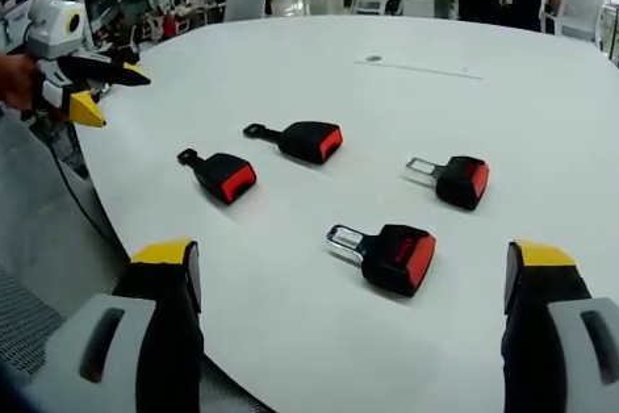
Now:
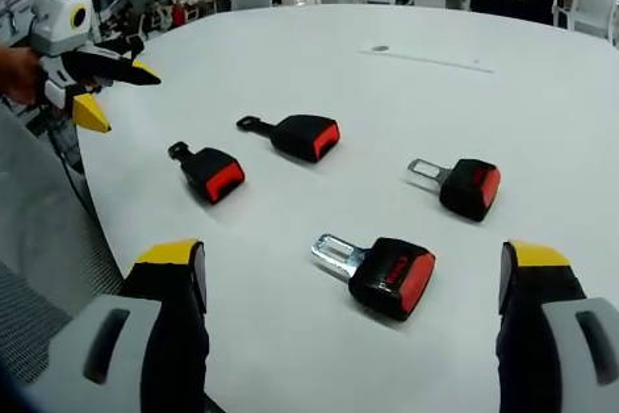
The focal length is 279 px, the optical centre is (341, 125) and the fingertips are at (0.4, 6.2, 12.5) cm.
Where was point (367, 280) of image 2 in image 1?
[377, 261]
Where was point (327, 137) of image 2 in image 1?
[332, 141]
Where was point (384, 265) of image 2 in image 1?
[391, 246]
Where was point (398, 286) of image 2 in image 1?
[405, 263]
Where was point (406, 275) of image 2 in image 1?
[412, 254]
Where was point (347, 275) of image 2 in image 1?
[359, 260]
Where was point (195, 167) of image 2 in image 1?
[208, 171]
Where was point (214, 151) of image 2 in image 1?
[226, 156]
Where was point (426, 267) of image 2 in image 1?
[428, 248]
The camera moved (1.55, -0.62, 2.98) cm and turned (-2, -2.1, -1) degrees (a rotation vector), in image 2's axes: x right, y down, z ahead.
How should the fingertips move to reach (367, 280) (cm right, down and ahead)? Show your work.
In image 1: (377, 261)
Lens distortion: too large to triangulate
Estimated depth ≈ 15.7 cm
Right of the camera ≈ 1.7 cm
Down from the camera ≈ 9.9 cm
Offset = (right, down, depth) − fingertips = (1.7, 9.9, 15.7) − (0.4, 6.2, 12.5) = (1.3, 3.7, 3.2) cm
Between the fingers? no
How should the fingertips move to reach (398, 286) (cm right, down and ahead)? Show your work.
In image 1: (405, 263)
Lens distortion: too large to triangulate
Estimated depth ≈ 14.8 cm
Right of the camera ≈ 3.5 cm
Down from the camera ≈ 9.9 cm
Offset = (right, down, depth) − fingertips = (3.5, 9.9, 14.8) − (0.4, 6.2, 12.5) = (3.1, 3.7, 2.3) cm
Between the fingers? no
